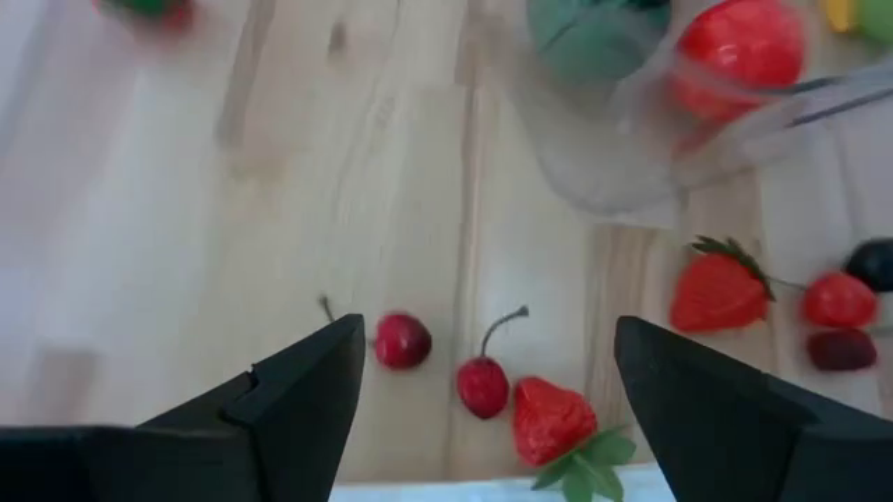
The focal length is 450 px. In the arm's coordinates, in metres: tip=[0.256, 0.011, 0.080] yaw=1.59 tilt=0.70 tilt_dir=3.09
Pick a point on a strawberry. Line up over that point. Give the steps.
Strawberry: at (551, 423)
Spot straight below the gripper: (465, 368)
Gap right in the picture: about 0.031 m
Gap up in the picture: about -0.021 m
Picture right, in the arm's axes = (cos(yaw), sin(yaw)) = (cos(1.59), sin(1.59)) = (-0.019, 1.000)
Picture up, in the arm's axes = (-sin(yaw), cos(yaw)) = (-1.000, -0.019)
Move = gap right * picture right + gap up * picture up = 0.031 * (-0.019, 1.000) + (-0.021) * (-1.000, -0.019) = (0.020, 0.031) m
Target = tip + move = (0.256, 0.011) + (0.020, 0.031) = (0.276, 0.042) m
Distance to move = sqrt(0.020^2 + 0.031^2) = 0.037 m
Lined up before the move (within 0.02 m)? 0.037 >= 0.02, so no
